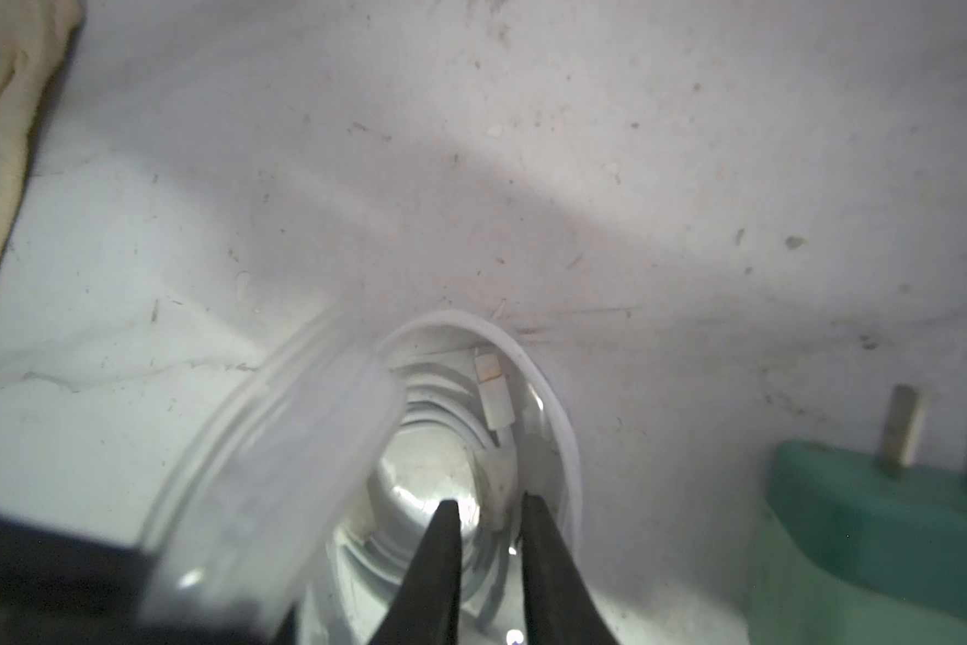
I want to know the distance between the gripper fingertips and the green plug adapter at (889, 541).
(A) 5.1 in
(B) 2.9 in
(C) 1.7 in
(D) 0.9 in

B

